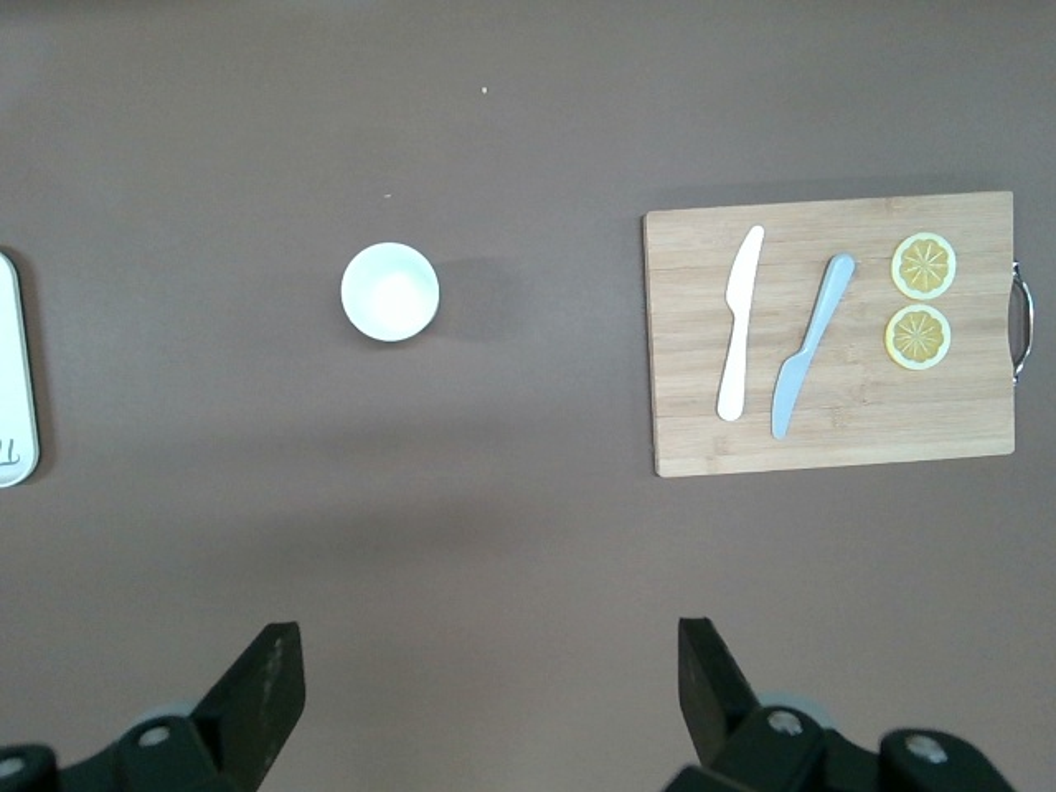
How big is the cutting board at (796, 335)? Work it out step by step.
Actual size ≈ 32.0 cm
Opposite edges: (650, 344), (1006, 324)
Apparent size = √((1006 - 650)² + (344 - 324)²) = 357 px
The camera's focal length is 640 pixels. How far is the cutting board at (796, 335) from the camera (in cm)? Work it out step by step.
Distance from the camera = focal length · actual size / apparent size = 640 · 32.0 / 357 = 57.4 cm
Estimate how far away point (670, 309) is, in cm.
56.6
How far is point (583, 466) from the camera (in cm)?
58.9
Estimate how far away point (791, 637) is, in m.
0.599
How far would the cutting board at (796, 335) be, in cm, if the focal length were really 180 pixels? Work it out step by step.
Distance from the camera = focal length · actual size / apparent size = 180 · 32.0 / 357 = 16.1 cm
